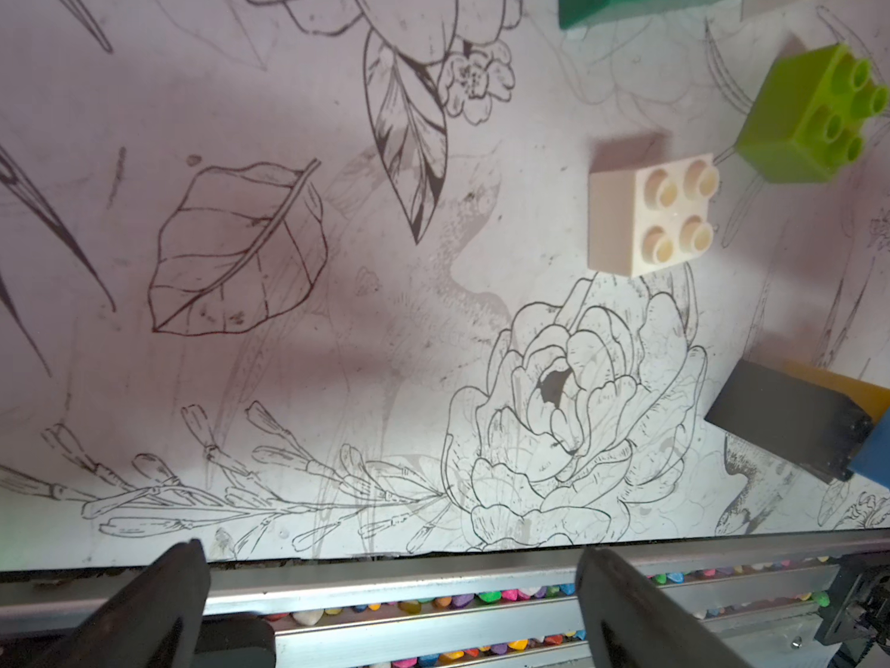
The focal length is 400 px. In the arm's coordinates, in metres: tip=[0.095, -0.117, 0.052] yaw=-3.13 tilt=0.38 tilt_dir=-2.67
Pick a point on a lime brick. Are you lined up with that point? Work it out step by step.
Lime brick: pixel (818, 100)
Going straight down, the gripper lands at: (350, 457)
Error right in the image ≈ 0.161 m
Error up in the image ≈ 0.109 m
Image right, in the arm's axes = (cos(yaw), sin(yaw)) = (cos(-3.13), sin(-3.13)) = (-1.000, -0.012)
Image up, in the arm's axes = (-sin(yaw), cos(yaw)) = (0.012, -1.000)
Move = error right × image right + error up × image up = 0.161 × (-1.000, -0.012) + 0.109 × (0.012, -1.000) = (-0.160, -0.111) m
Target = tip + move = (0.095, -0.117) + (-0.160, -0.111) = (-0.065, -0.228) m
Length of the move = √((-0.160)² + (-0.111)²) = 0.195 m
Lined up (within 0.02 m)? 0.195 ≥ 0.02, so no
